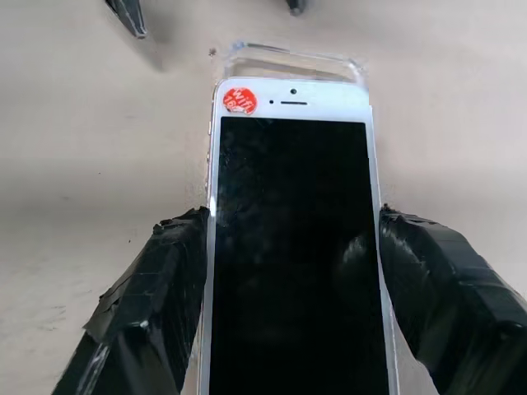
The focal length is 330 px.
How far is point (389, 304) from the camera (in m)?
0.095
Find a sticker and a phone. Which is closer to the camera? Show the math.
Sticker: at (239, 100), depth ≈ 11.3 cm
Phone: at (293, 317), depth ≈ 9.3 cm
Depths: 9.3 < 11.3
Closer: phone
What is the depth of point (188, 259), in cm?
7.7
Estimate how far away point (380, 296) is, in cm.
9.6
